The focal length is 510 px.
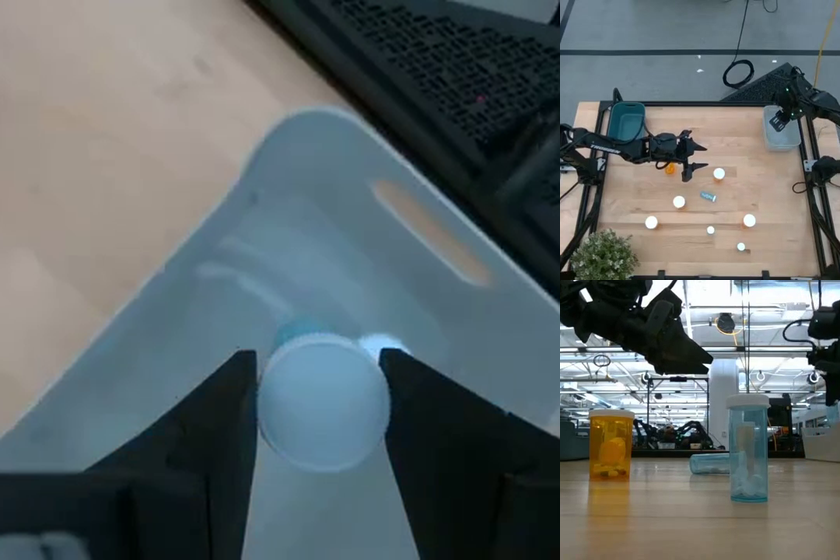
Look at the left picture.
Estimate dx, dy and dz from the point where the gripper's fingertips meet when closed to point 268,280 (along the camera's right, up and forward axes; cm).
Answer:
(-1.3, 1.9, 13.0)

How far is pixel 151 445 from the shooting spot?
2.52 inches

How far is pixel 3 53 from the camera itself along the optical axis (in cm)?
23.0

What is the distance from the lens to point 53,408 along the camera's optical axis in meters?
0.217

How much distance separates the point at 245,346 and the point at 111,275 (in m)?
0.070

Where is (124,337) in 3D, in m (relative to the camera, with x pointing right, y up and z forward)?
(-0.071, -0.026, 0.227)

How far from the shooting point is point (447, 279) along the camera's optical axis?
0.209 meters

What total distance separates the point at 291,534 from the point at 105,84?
0.228 meters

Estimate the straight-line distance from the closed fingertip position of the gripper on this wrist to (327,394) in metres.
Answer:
0.014

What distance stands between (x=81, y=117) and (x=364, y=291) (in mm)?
158

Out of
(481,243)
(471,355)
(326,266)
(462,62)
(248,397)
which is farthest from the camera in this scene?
(462,62)

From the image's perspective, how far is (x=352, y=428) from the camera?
0.315 feet

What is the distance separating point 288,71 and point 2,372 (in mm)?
196

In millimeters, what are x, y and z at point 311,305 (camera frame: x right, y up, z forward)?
(15, -12, 242)

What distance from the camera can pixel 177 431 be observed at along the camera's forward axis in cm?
6.8

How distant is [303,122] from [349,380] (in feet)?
0.336

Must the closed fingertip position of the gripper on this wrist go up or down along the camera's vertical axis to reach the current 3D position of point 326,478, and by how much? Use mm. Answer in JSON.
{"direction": "down", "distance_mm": 74}

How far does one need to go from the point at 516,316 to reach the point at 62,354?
0.625ft

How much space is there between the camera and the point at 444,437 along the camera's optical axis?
0.073 m

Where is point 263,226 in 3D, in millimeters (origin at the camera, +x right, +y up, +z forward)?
(-8, 26, 241)

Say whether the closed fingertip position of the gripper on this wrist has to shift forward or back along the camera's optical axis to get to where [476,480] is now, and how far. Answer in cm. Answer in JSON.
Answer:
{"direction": "back", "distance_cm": 4.5}

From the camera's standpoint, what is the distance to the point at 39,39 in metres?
0.233

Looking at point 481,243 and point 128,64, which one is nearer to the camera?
point 481,243

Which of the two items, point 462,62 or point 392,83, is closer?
point 392,83

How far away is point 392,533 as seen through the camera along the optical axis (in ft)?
0.609

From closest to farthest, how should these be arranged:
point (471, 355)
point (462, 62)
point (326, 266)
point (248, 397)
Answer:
1. point (248, 397)
2. point (471, 355)
3. point (326, 266)
4. point (462, 62)

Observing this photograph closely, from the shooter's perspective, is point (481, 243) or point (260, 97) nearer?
point (481, 243)
